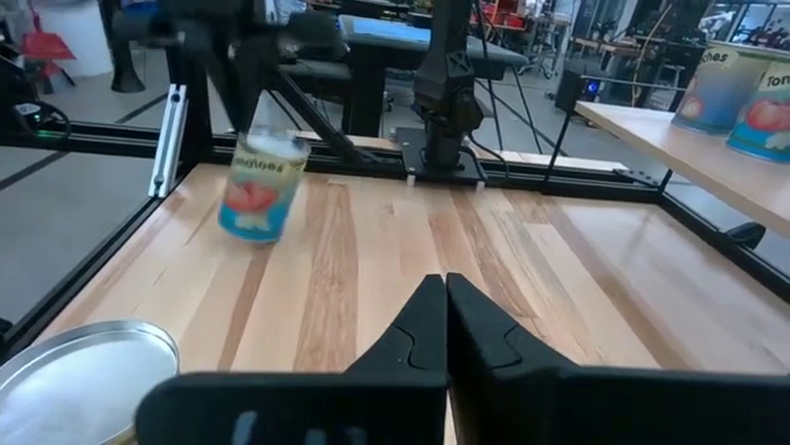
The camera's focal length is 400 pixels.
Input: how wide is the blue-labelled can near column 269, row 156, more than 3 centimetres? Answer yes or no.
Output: Yes.
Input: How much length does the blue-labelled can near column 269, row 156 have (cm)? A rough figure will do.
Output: 11 centimetres.
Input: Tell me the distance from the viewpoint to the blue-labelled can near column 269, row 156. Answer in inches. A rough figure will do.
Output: 15 inches.
